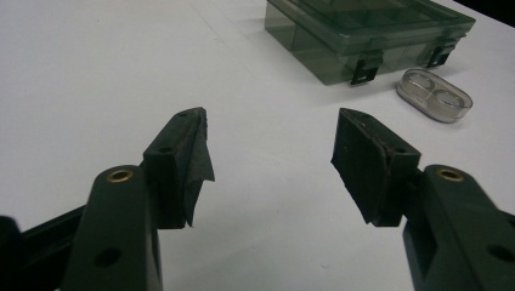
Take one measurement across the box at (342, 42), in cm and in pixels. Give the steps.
Real size ~ 19.6 cm
Opposite edges: (279, 42), (457, 42)
Size in pixels = 457 - 279 = 178 px
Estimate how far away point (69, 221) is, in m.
0.068
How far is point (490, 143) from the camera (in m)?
0.225
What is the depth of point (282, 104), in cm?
22.1
